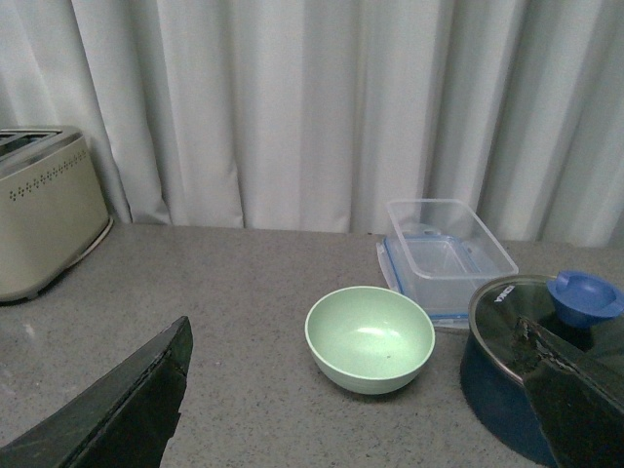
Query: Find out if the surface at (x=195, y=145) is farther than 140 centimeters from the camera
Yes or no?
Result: No
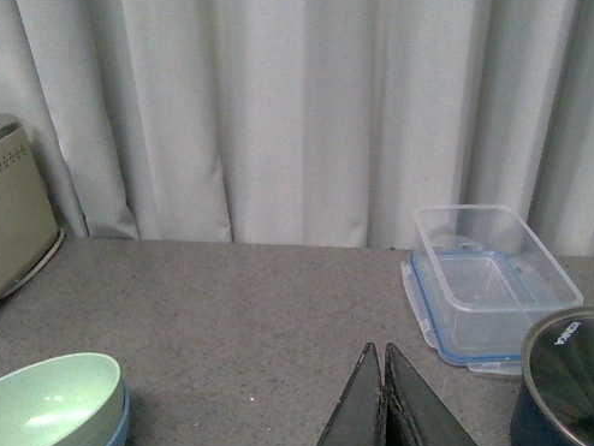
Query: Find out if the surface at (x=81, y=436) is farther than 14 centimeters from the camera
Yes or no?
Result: Yes
